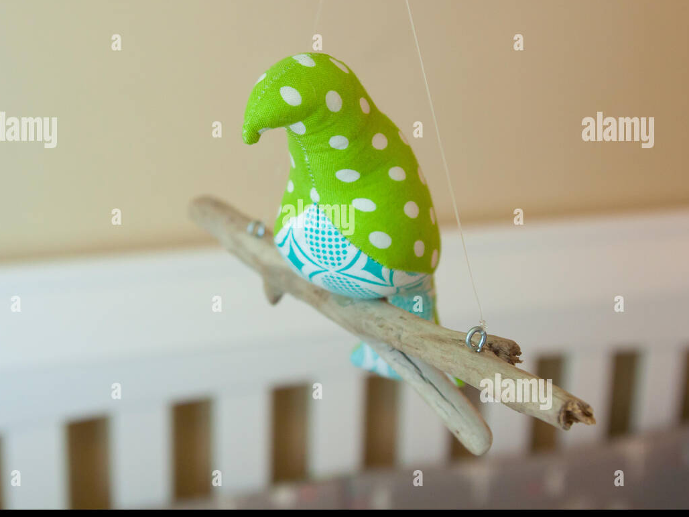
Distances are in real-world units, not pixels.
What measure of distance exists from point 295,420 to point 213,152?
1.39 ft

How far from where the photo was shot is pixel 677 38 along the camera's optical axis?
1228 mm

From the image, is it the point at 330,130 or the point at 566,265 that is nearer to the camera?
the point at 330,130

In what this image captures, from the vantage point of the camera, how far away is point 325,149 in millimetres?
457

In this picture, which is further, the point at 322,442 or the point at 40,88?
the point at 322,442

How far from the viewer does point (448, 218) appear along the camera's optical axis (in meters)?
1.17

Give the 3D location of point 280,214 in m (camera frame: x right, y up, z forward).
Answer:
(-0.04, 0.03, 0.52)

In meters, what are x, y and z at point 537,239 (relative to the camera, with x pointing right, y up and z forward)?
(0.30, 0.03, 1.18)

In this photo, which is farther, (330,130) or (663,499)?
(663,499)

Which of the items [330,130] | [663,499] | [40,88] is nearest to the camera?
[330,130]

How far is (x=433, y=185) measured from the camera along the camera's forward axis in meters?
1.12

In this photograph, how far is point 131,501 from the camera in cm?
102

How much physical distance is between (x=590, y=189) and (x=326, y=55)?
2.98ft

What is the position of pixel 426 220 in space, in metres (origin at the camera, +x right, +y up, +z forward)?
(0.05, 0.02, 0.49)

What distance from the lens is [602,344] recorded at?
1269 mm

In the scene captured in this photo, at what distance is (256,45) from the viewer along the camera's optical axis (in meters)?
0.99

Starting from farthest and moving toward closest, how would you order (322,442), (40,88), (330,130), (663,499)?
(663,499), (322,442), (40,88), (330,130)

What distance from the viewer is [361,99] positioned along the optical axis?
452 millimetres

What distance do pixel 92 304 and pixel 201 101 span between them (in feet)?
0.97

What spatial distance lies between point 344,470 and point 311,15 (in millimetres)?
655

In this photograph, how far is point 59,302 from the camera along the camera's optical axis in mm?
946

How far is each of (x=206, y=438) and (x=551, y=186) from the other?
66 centimetres

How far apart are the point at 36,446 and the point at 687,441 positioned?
1067 mm
